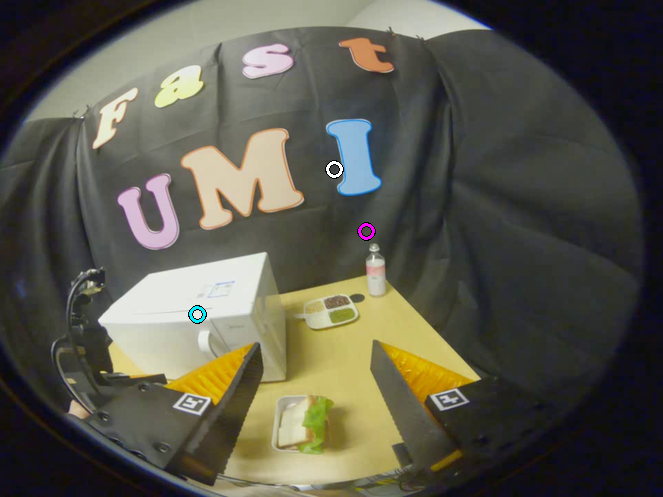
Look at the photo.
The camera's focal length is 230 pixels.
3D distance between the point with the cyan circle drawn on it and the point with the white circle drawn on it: 60.8 centimeters
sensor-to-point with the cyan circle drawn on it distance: 32.0 centimeters
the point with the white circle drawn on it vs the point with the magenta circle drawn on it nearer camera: the point with the white circle drawn on it
